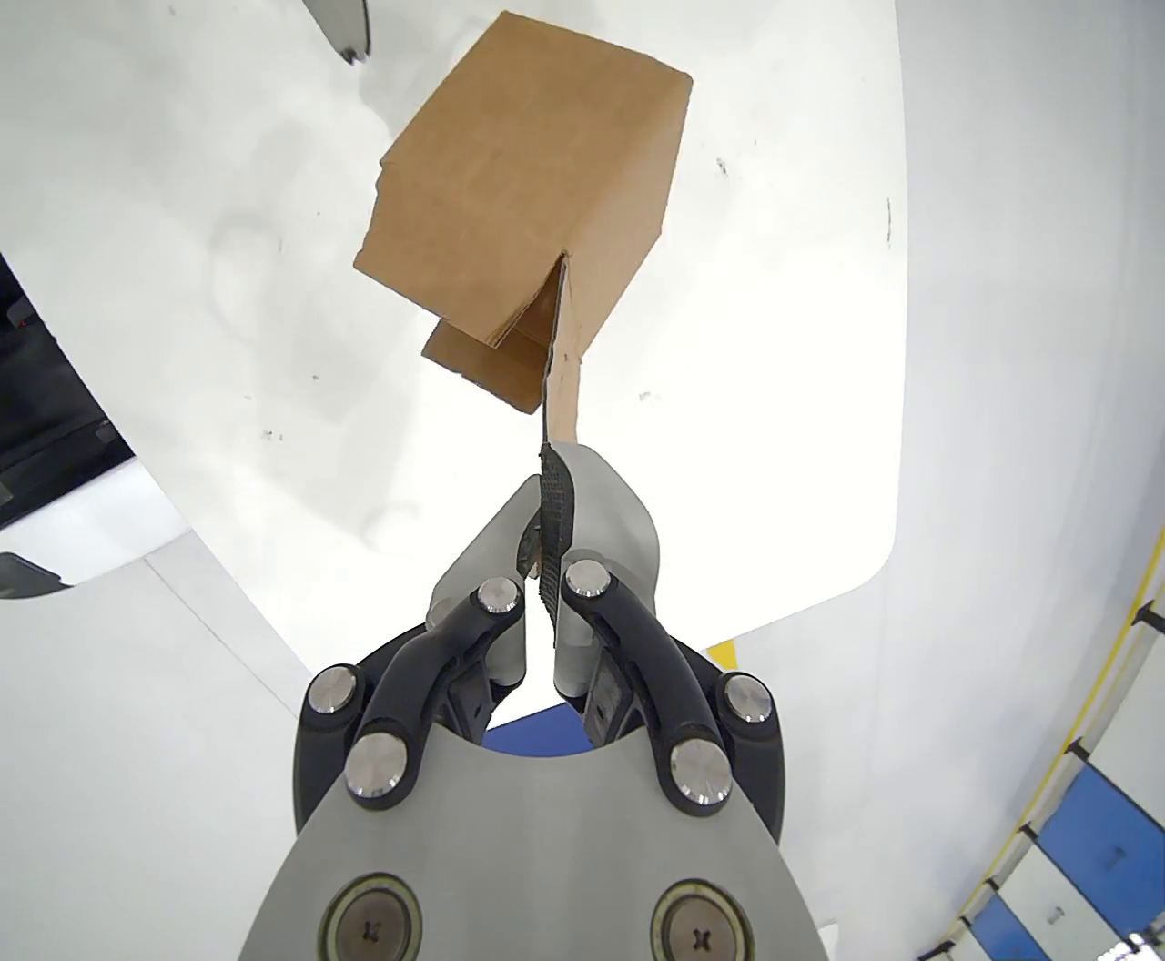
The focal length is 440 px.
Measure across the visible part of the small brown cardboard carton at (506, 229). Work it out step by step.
Physical span ≈ 13.1 cm
Edge pixels: (448, 368), (588, 37)
Apparent span = √((588 - 448)² + (368 - 37)²) = 359 px
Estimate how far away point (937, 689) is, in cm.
186.0
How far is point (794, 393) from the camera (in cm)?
36.3
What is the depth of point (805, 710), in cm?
173.6
